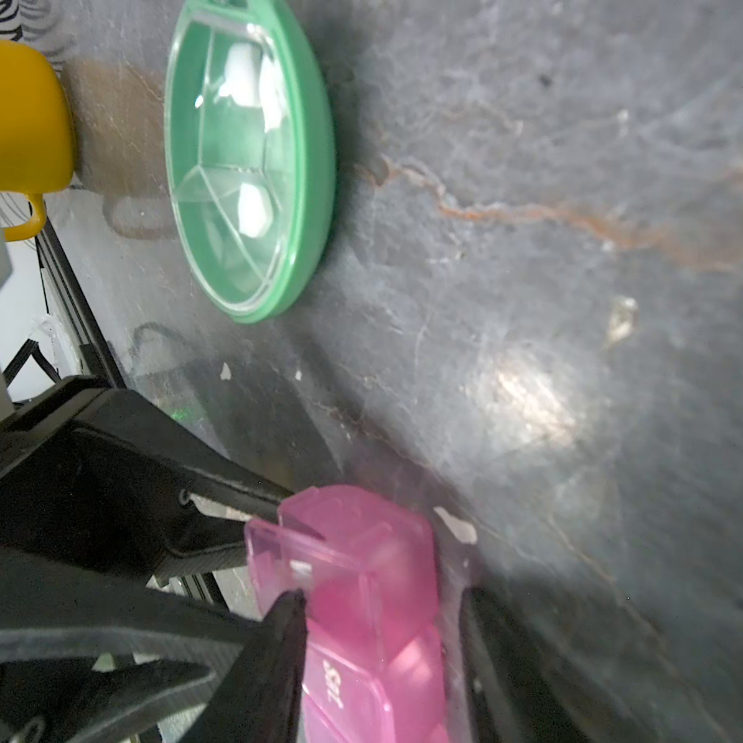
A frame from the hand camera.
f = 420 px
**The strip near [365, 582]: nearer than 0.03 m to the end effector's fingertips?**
Yep

